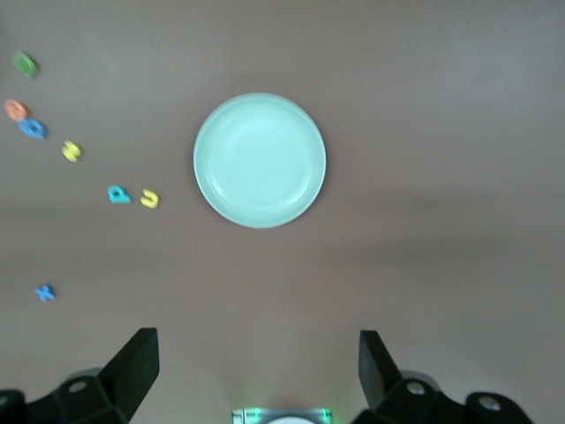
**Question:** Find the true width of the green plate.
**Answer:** ~19.9 cm

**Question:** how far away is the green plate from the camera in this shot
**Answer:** ~53.0 cm

